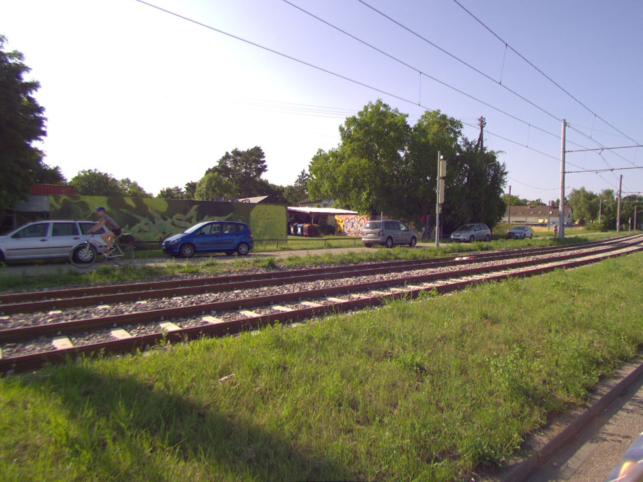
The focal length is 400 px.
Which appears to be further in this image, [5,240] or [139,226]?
[139,226]

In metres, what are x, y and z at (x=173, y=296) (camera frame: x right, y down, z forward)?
(-2.84, 1.02, 7.80)

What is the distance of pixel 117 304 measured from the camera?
7.30 metres

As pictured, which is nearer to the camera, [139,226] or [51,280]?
[51,280]

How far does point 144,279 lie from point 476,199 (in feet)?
111

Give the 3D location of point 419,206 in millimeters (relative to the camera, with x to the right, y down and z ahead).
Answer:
(9316, -3169, 37628)

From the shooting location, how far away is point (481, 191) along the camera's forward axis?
39.0 meters

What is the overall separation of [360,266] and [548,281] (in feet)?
21.1

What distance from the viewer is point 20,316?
601 cm

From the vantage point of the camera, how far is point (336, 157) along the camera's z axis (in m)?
39.5

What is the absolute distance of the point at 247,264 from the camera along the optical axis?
1206cm

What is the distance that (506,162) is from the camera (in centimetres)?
4070

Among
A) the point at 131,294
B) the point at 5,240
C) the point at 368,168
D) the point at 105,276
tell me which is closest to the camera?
the point at 131,294

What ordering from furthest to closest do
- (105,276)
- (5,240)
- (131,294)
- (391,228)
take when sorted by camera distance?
1. (391,228)
2. (5,240)
3. (105,276)
4. (131,294)

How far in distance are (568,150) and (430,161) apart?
37.2ft

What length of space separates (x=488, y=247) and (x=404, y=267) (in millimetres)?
11845

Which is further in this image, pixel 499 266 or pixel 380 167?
pixel 380 167

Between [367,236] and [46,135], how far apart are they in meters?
22.0

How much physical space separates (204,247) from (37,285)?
8.25 meters

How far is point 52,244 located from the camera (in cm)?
1344

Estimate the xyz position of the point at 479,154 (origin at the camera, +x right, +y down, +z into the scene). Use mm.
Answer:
(15154, -7941, 37648)

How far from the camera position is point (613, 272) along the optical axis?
947 cm

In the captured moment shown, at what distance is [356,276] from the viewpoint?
1087 cm
